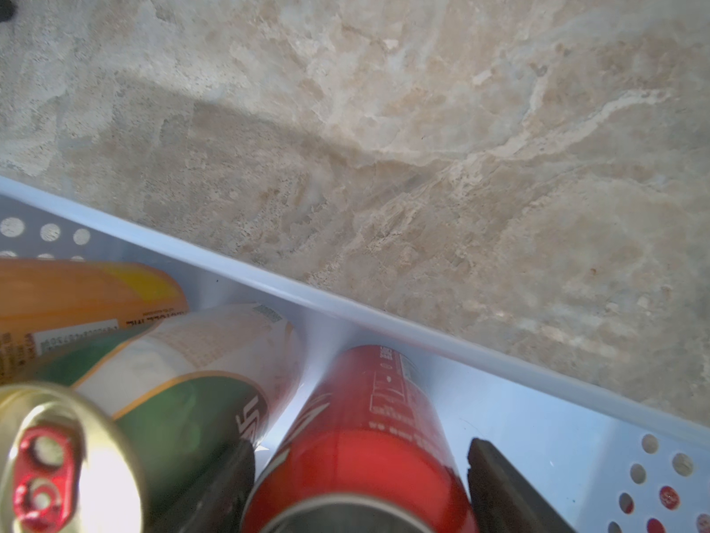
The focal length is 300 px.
<question>Determine how far the end effector tips are from the orange can at pixel (23, 306). No need to be exact.</question>
<answer>12 centimetres</answer>
